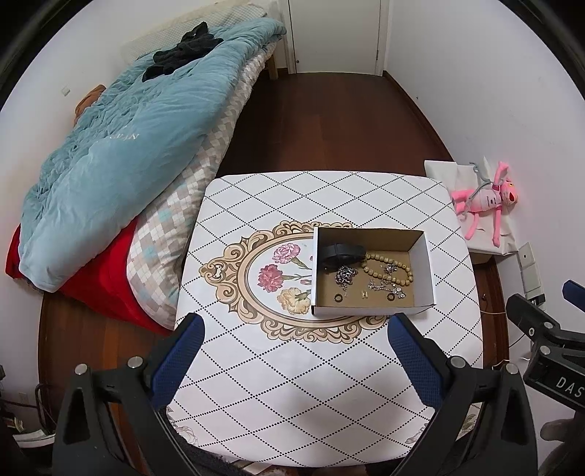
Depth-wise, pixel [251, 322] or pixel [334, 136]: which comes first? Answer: pixel [251, 322]
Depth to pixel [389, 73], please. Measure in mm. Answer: 1502
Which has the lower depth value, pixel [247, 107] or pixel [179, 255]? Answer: pixel [179, 255]
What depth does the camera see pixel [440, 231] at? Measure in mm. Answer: 383
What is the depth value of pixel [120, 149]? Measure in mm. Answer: 337
